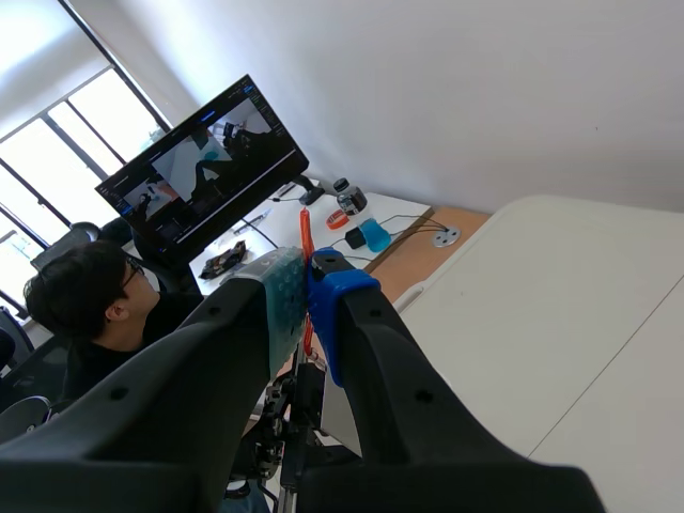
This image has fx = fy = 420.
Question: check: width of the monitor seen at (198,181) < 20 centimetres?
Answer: no

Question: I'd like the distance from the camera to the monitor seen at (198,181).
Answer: The depth is 141.6 centimetres.

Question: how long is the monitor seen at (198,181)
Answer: I'd put the monitor seen at (198,181) at 61.3 centimetres.

